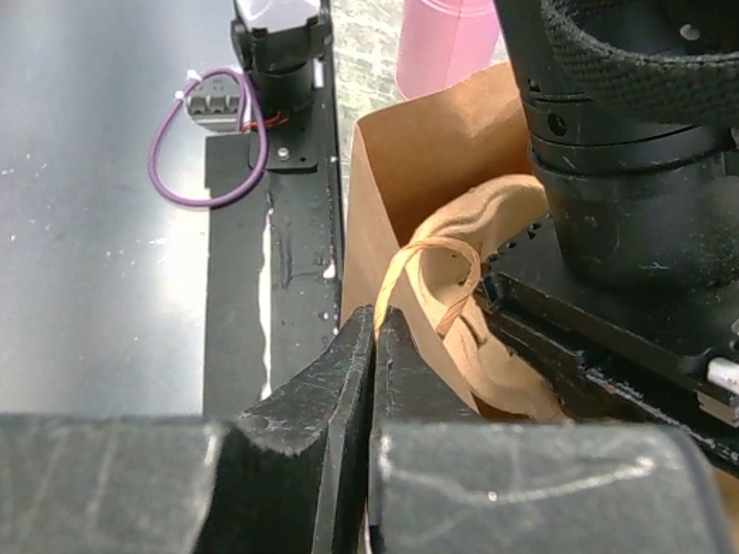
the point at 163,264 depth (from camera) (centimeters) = 52.7
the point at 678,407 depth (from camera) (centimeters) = 13.9
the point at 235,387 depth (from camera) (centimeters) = 48.2
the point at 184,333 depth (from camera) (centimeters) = 50.1
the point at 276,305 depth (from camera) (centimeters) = 51.5
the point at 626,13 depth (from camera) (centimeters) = 10.1
